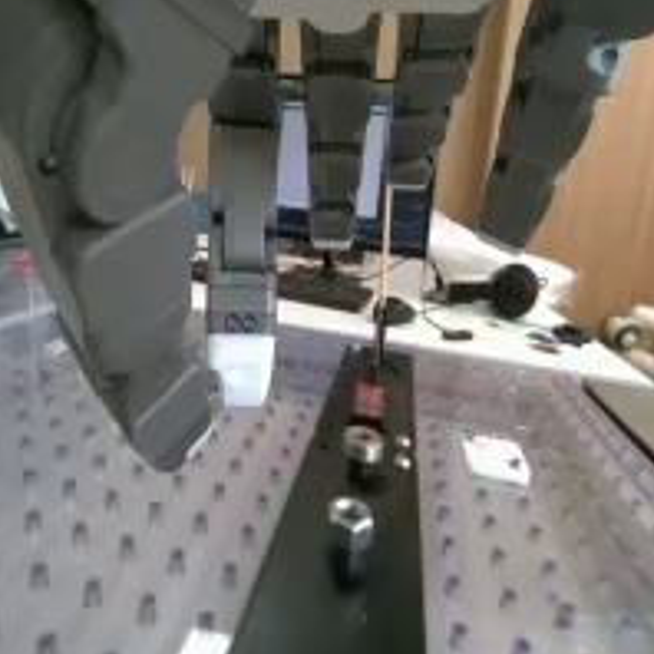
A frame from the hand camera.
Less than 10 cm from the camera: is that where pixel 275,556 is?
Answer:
No.
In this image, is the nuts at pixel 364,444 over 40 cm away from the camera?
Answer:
No.
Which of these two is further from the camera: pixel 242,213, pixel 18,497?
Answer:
pixel 18,497
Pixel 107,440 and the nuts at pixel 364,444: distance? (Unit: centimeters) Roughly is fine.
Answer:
16
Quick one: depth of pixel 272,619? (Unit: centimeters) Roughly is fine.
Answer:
17
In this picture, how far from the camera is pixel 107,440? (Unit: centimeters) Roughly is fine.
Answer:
28
